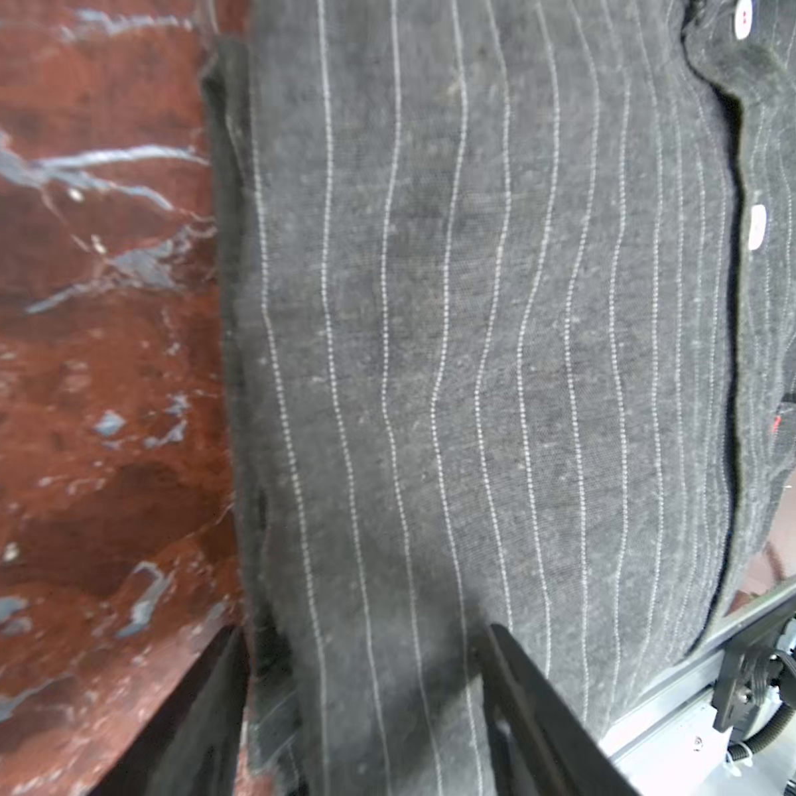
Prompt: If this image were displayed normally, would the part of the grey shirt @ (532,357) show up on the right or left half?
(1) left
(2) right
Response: 2

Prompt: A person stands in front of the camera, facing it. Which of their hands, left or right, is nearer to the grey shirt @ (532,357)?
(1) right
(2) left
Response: 2

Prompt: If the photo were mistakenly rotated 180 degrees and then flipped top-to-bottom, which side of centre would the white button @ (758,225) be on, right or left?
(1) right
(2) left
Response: 2

